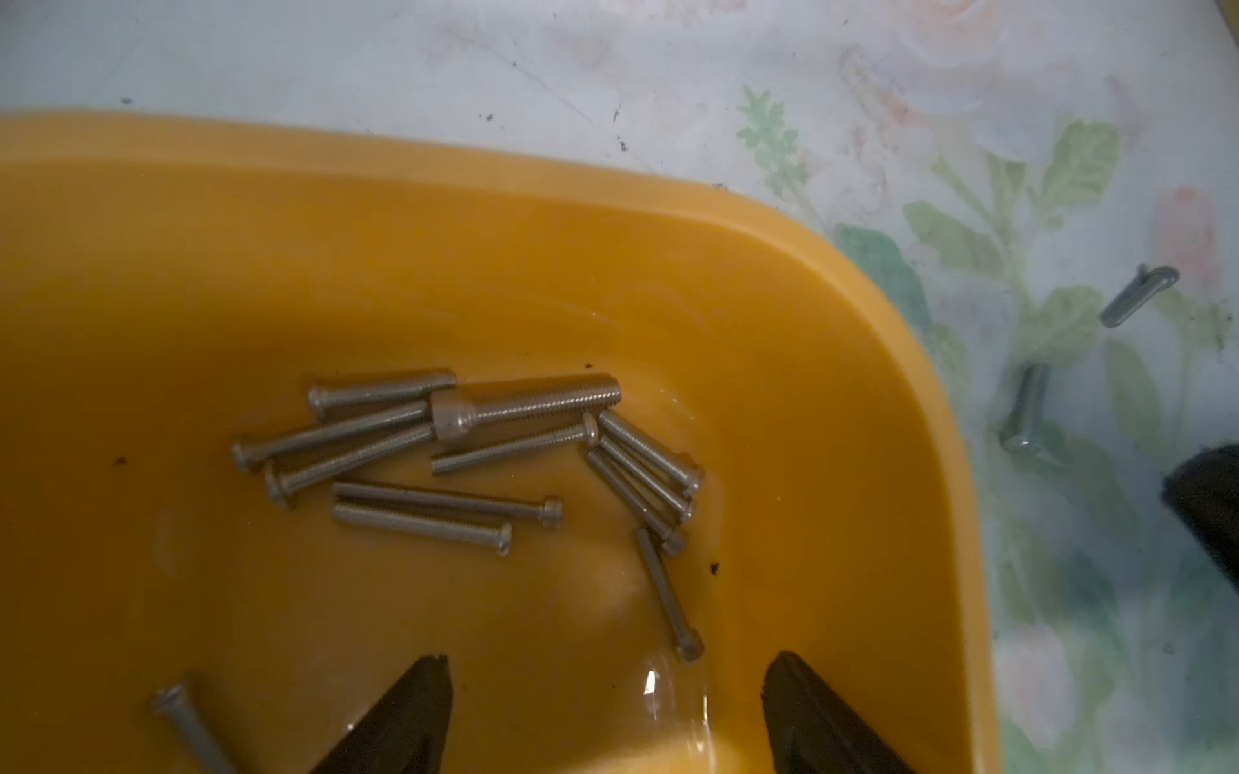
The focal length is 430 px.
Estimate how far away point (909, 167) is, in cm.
15.7
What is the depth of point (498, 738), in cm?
10.9
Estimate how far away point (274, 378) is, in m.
0.10
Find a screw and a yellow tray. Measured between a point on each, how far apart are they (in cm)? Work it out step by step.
Screw: at (372, 517), depth ≈ 10.4 cm
Yellow tray: at (226, 262), depth ≈ 7.1 cm
Gap in the image plane ≈ 4.7 cm
Depth gap = 10.4 - 7.1 = 3.3 cm
Straight-line distance = √(gap in the image plane² + depth gap²) = √(4.7² + 3.3²) = 5.7 cm
